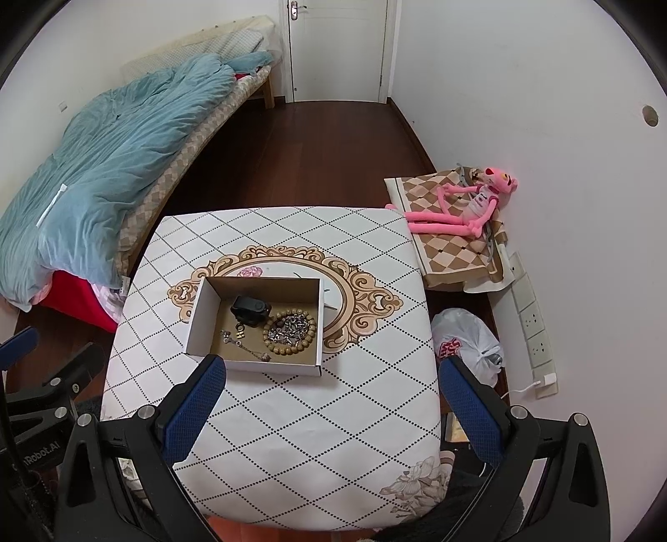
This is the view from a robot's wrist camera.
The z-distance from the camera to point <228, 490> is 10 inches.
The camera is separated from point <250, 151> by 57 inches.
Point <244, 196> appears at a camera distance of 48 inches.
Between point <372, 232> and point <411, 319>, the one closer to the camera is point <411, 319>.
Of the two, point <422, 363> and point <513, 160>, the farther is point <513, 160>.
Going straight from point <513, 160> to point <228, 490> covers 41 inches.
